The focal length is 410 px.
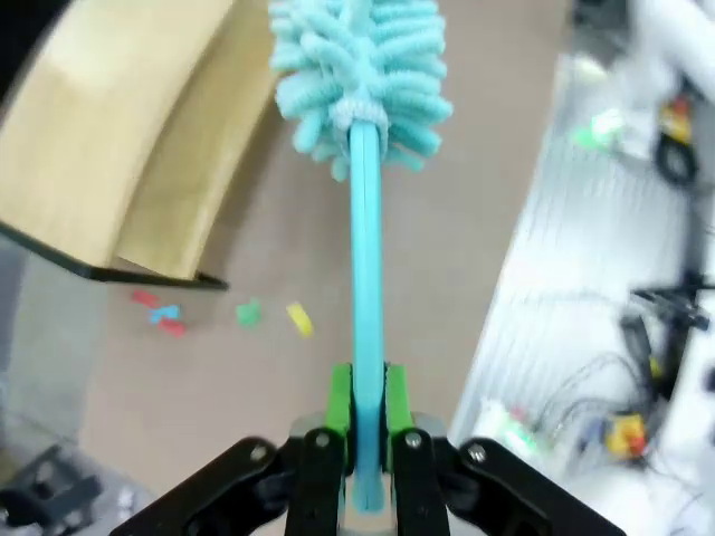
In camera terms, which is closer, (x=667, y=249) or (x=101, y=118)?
(x=101, y=118)

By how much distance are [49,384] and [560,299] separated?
79.95 inches

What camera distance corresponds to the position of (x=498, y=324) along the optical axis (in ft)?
2.475

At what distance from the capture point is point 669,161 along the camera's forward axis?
0.775m

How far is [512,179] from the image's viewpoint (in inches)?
24.51

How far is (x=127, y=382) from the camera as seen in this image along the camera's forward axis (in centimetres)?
57.9

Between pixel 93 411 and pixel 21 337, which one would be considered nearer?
pixel 93 411

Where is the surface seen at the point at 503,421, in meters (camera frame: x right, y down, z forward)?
(0.274, 0.287, 0.727)

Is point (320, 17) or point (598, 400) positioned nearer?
point (320, 17)

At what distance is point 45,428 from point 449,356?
1.947 metres

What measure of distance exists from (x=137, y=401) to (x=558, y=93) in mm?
1048

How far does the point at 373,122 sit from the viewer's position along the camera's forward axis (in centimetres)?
12.4

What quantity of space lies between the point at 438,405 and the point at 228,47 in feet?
1.962

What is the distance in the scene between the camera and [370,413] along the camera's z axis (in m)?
0.124

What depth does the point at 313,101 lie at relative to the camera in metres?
0.136

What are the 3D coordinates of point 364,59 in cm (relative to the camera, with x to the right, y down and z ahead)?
(0.1, -7.5, 12.8)

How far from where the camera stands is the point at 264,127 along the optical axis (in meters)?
0.614

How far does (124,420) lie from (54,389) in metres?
1.367

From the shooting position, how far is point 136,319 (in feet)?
1.923

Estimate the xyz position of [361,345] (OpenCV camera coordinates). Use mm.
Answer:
(0, 22, 124)

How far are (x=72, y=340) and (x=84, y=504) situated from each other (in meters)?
0.748

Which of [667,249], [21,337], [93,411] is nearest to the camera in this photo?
[93,411]

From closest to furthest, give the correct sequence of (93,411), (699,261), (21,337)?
(93,411) < (699,261) < (21,337)
